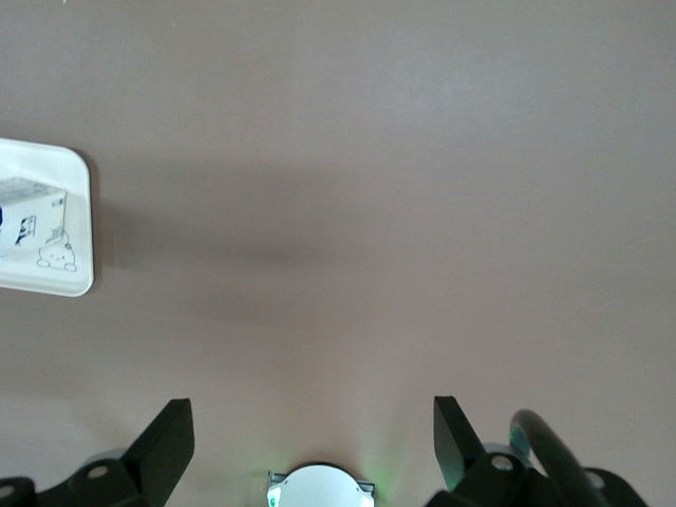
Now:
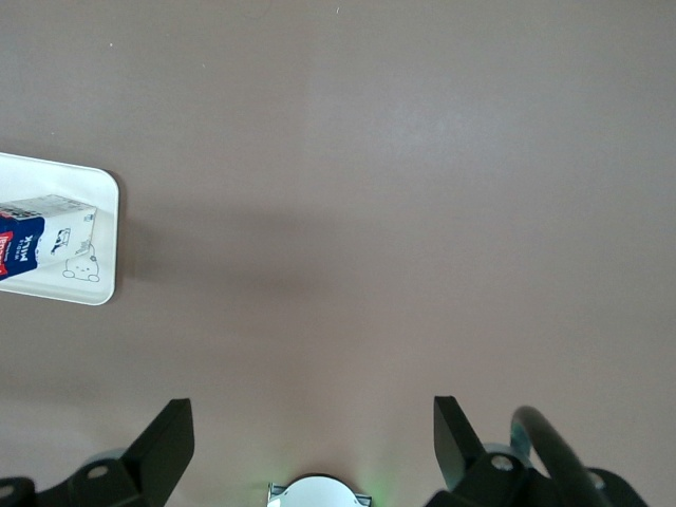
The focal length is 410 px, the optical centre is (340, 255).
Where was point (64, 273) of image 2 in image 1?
[39, 262]
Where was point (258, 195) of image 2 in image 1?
[243, 173]
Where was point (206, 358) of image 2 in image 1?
[196, 348]
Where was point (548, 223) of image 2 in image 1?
[566, 197]
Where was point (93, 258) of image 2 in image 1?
[68, 245]
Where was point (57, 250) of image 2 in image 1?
[23, 241]
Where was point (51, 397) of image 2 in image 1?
[38, 390]
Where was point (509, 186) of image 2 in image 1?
[524, 157]
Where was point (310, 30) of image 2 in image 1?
out of view
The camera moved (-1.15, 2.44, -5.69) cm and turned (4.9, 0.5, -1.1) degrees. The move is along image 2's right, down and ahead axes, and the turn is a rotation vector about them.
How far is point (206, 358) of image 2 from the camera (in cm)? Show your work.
In image 1: (196, 348)
Lens distortion: small
With the camera's turn undone = (196, 348) rotated by (-4.9, -0.5, 1.1) degrees = (186, 383)
Shift in y = 383 − 358 = 25 px
Pixels from centre = 383 − 255 = 128 px
Depth = (focal length × move down − pixels from centre × move ahead) / shift = (410 × 2.44 − 128 × (-5.69)) / 25 = (1000.4 − (-728.32)) / 25 = 1728.72 / 25 = 69.1 cm
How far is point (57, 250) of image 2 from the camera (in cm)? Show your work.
In image 1: (23, 241)
Lens distortion: small
With the camera's turn undone = (23, 241) rotated by (-4.9, -0.5, 1.1) degrees = (17, 270)
Shift in x = 17 − 57 = -40 px
Pixels from centre = 17 − 340 = -323 px
Depth = (focal length × move right − pixels from centre × move ahead) / shift = (410 × (-1.15) − (-323) × (-5.69)) / (-40) = (-471.5 − 1837.87) / (-40) = -2309.37 / (-40) = 57.7 cm
